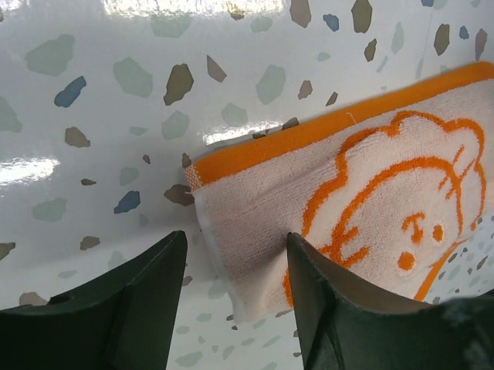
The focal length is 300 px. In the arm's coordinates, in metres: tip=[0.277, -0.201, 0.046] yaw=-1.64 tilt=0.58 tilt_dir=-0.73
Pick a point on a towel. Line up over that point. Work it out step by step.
Towel: pixel (383, 180)
Going straight down, the gripper lands at: (231, 232)
Error right in the picture ≈ 0.088 m
Error up in the picture ≈ 0.019 m
Picture right, in the arm's axes = (cos(yaw), sin(yaw)) = (cos(-1.64), sin(-1.64)) = (-0.069, -0.998)
Picture up, in the arm's axes = (-sin(yaw), cos(yaw)) = (0.998, -0.069)
Move = error right × picture right + error up × picture up = 0.088 × (-0.069, -0.998) + 0.019 × (0.998, -0.069) = (0.013, -0.089) m
Goal = tip + move = (0.277, -0.201) + (0.013, -0.089) = (0.290, -0.290) m
Distance to move = √(0.013² + (-0.089)²) = 0.090 m
Lined up already (within 0.02 m)? 0.090 ≥ 0.02, so no
